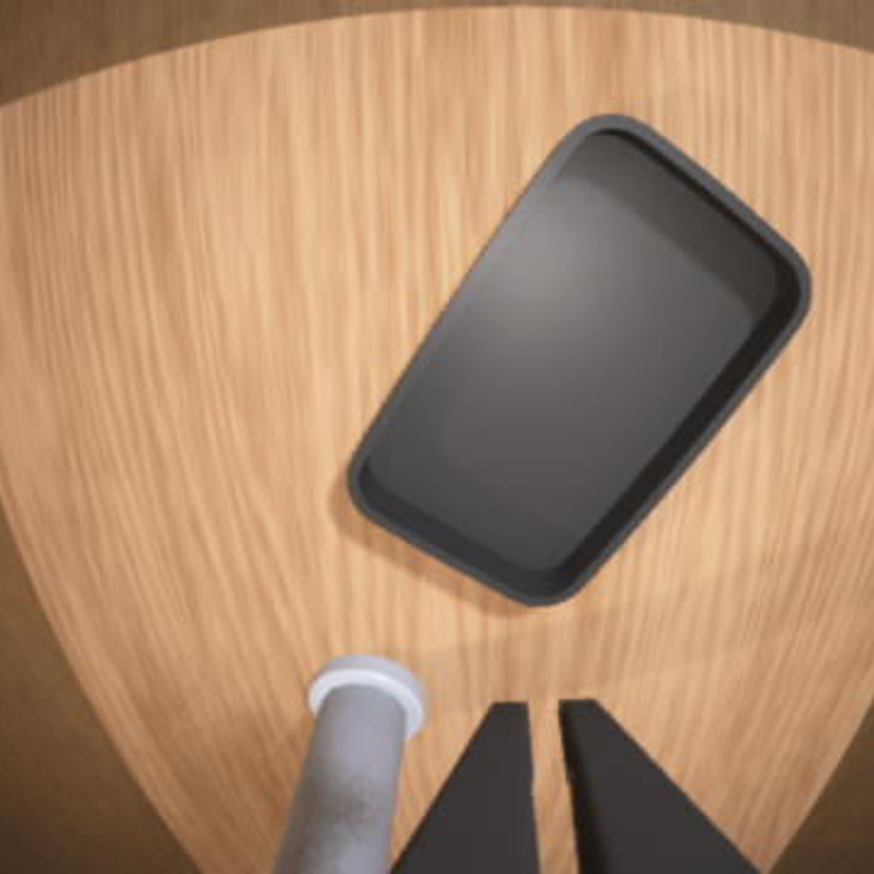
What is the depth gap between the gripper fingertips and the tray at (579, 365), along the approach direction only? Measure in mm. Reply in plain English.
244mm more.
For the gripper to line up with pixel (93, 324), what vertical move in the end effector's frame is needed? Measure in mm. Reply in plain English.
Target offset 29mm up.
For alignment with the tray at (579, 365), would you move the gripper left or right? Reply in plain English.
I'm going with right.
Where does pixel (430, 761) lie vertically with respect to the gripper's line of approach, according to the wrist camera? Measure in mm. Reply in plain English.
Looks like 352mm down.
